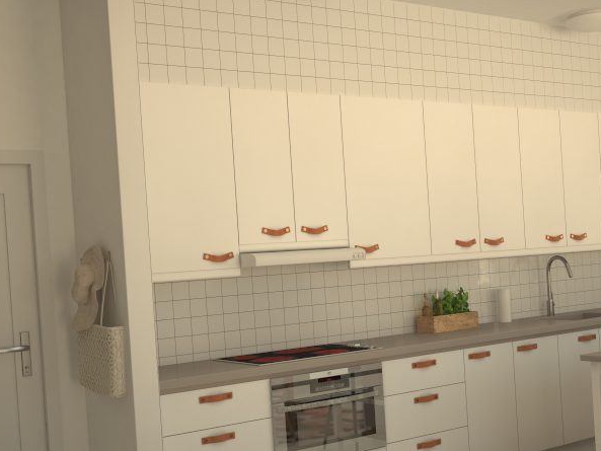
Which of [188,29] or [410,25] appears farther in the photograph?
[410,25]

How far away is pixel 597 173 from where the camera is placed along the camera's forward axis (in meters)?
6.15

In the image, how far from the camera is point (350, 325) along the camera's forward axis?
5341mm

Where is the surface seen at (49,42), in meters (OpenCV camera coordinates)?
(-1.21, -0.88, 4.49)

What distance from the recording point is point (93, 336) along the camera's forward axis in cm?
412

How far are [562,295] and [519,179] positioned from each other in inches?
44.8

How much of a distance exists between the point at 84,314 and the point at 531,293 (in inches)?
130

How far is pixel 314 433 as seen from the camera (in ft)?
14.7

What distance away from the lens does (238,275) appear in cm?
458

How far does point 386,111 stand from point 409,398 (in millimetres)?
1631

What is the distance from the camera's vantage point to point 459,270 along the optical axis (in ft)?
19.2

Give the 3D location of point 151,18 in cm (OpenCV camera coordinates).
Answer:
(-71, -99, 443)

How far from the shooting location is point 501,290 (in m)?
5.89

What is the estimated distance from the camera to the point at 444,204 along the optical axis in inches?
211

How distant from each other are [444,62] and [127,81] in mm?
2184

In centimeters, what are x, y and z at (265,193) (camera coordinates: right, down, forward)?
(-18, -17, 470)

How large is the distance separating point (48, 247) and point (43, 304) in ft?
0.89

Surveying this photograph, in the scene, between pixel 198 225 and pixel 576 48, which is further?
pixel 576 48

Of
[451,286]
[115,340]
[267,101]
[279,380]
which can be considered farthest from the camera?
[451,286]

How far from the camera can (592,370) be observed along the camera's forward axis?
4427 millimetres

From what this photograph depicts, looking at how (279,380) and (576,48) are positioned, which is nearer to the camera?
(279,380)

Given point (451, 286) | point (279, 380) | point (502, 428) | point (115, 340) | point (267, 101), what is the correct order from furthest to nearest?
1. point (451, 286)
2. point (502, 428)
3. point (267, 101)
4. point (279, 380)
5. point (115, 340)

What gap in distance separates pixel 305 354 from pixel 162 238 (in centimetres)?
98
